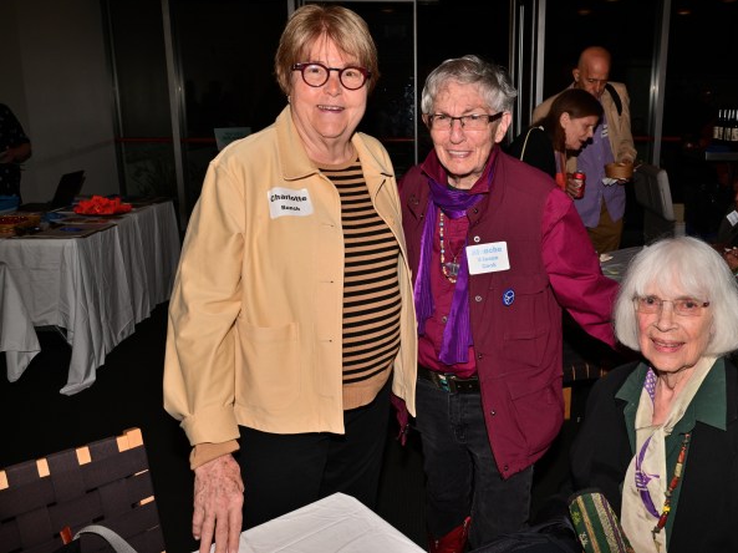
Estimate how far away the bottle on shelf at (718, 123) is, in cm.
646.9
